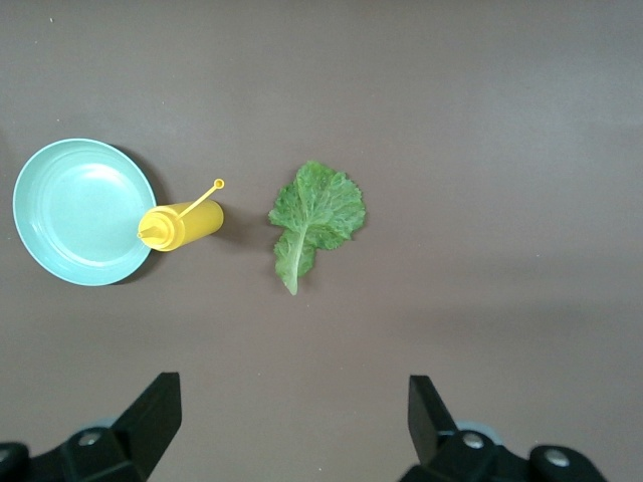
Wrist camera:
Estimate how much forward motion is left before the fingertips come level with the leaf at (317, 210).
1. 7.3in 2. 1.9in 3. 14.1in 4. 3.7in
3
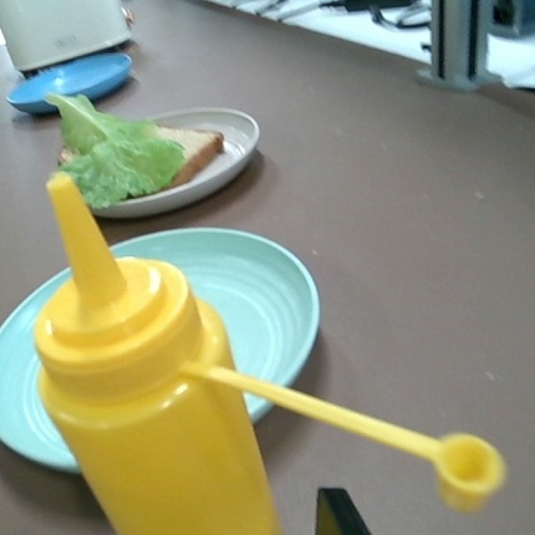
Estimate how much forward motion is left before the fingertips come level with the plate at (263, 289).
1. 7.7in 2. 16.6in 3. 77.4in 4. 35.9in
1
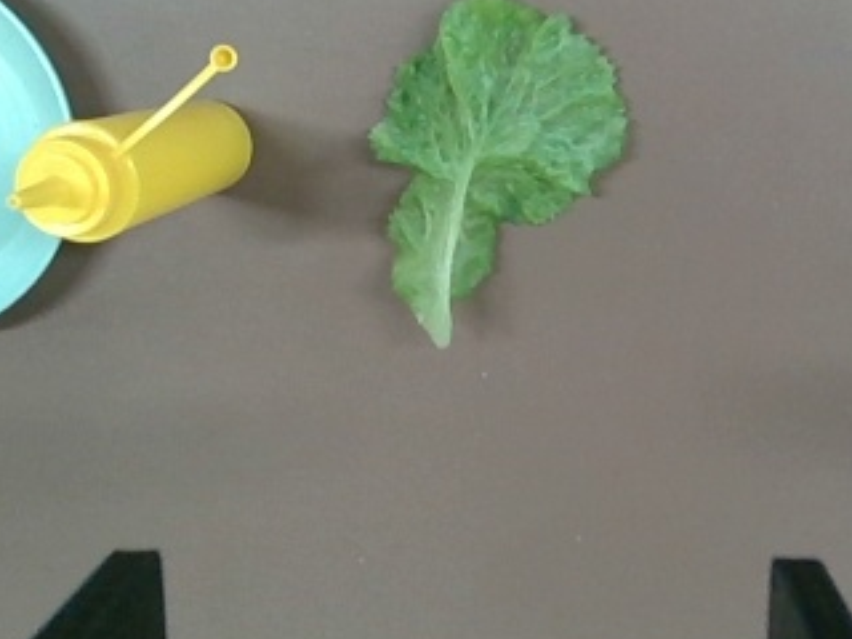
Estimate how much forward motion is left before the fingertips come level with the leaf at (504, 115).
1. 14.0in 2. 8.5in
1
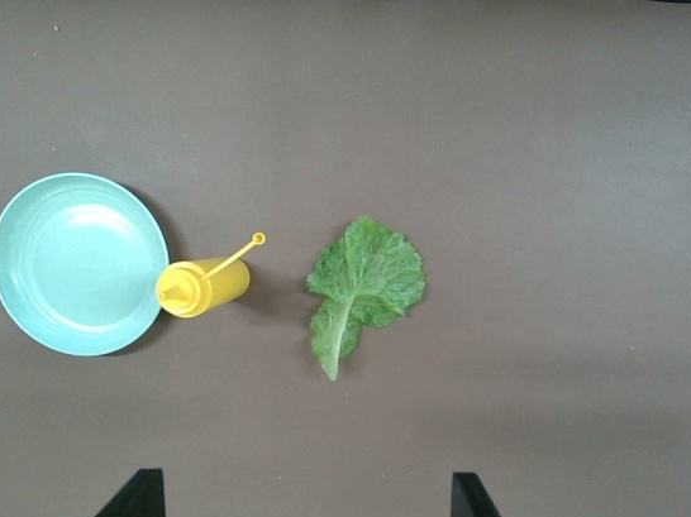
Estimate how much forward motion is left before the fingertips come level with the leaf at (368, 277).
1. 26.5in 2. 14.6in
2
